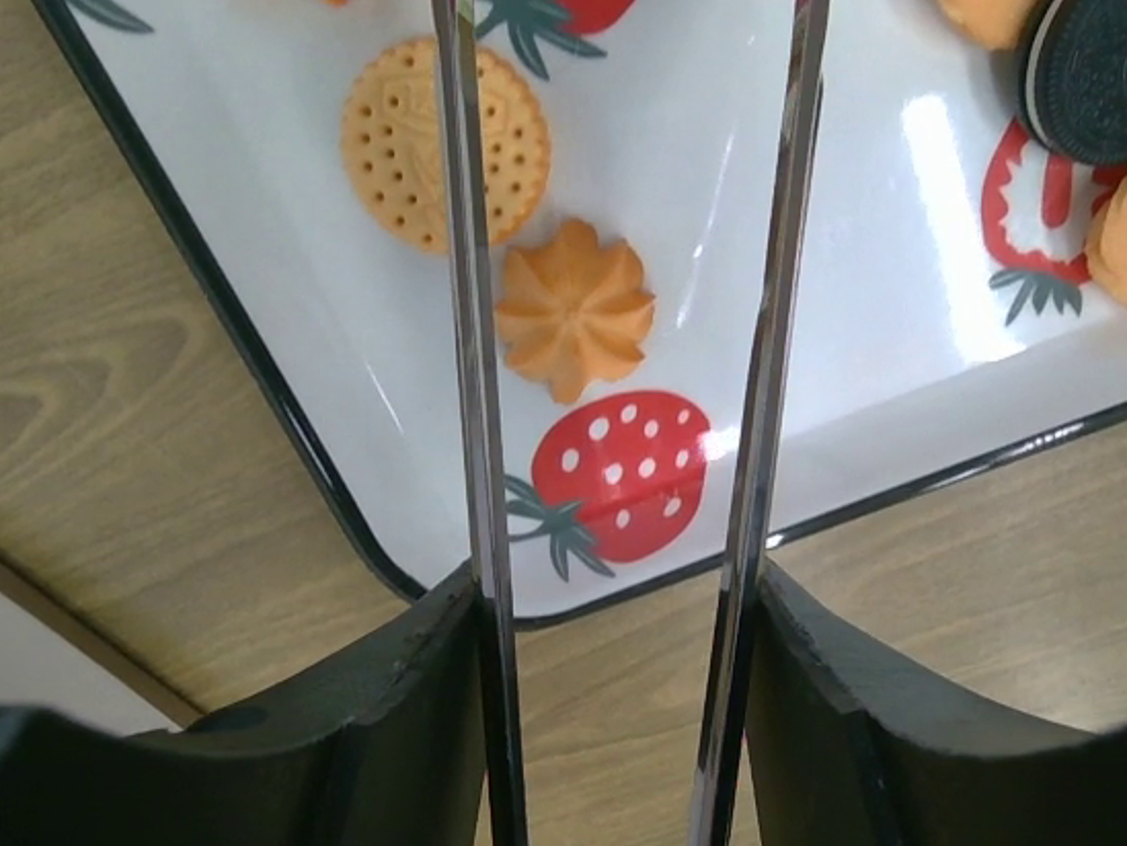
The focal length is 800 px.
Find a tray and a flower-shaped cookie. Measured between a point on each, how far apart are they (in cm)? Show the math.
Tray: at (959, 345), depth: about 21.1 cm
Flower-shaped cookie: at (575, 309), depth: about 19.6 cm
Offset in the image plane: about 10.0 cm
Depth offset = 21.1 - 19.6 = 1.5 cm
Distance = sqrt(offset in the image plane^2 + depth offset^2) = sqrt(10.0^2 + 1.5^2) = 10.1 cm
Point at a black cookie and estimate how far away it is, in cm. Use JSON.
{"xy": [1123, 52], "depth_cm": 16.7}
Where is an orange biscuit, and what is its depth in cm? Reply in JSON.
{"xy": [389, 118], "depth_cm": 18.2}
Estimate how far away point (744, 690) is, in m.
0.12
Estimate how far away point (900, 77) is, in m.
0.19
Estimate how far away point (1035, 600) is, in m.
0.24
